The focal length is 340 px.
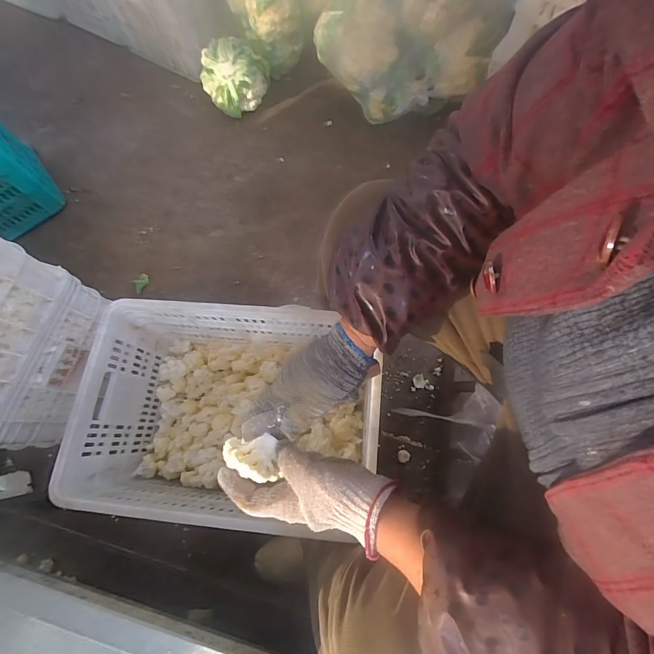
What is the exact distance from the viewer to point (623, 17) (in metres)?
0.135

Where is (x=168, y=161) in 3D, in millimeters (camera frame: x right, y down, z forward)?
(-495, -516, 1057)

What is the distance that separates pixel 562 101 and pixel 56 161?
4.176ft

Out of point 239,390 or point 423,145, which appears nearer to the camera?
point 239,390

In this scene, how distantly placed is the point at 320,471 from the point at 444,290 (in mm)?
216

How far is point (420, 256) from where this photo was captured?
316mm

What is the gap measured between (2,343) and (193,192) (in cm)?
64.0

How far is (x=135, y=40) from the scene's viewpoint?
1.114 meters

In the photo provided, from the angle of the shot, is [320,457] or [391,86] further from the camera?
[391,86]

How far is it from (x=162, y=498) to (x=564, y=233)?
671mm

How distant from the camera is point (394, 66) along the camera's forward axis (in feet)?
3.159

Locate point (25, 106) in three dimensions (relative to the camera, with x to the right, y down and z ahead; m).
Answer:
(-0.959, -0.703, 1.076)

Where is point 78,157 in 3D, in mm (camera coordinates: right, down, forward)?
(-728, -495, 992)

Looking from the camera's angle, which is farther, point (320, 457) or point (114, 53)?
point (114, 53)

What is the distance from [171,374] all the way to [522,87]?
778mm

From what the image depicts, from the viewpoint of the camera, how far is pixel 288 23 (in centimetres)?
106.5

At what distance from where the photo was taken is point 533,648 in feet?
0.729

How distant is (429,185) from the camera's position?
0.309 meters

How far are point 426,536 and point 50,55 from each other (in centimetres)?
165.5

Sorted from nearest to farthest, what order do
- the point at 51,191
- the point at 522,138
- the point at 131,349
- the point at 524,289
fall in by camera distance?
the point at 524,289 < the point at 522,138 < the point at 131,349 < the point at 51,191

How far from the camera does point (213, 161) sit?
3.476ft

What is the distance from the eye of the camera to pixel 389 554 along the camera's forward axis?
31.5 centimetres

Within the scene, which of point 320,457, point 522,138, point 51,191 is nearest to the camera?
point 522,138
